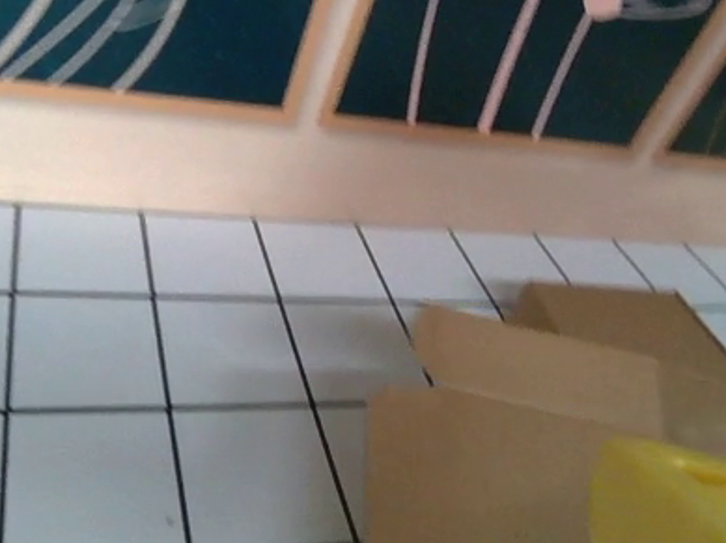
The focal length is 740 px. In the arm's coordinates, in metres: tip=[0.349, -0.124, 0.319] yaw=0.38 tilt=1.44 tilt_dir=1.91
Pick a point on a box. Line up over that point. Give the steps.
Box: pixel (482, 458)
Going straight down, the gripper lands: below the picture
Gap right in the picture ≈ 0.173 m
Gap up in the picture ≈ 0.186 m
Picture right, in the arm's axes = (cos(yaw), sin(yaw)) = (cos(0.38), sin(0.38)) = (0.929, 0.371)
Picture up, in the arm's axes = (-sin(yaw), cos(yaw)) = (-0.371, 0.929)
Move = gap right · picture right + gap up · picture up = 0.173 · (0.929, 0.371) + 0.186 · (-0.371, 0.929) = (0.092, 0.237) m
Target = tip + move = (0.349, -0.124) + (0.092, 0.237) = (0.441, 0.113) m
Distance to move = √(0.092² + 0.237²) = 0.254 m
Lined up already (within 0.02 m)? 0.254 ≥ 0.02, so no
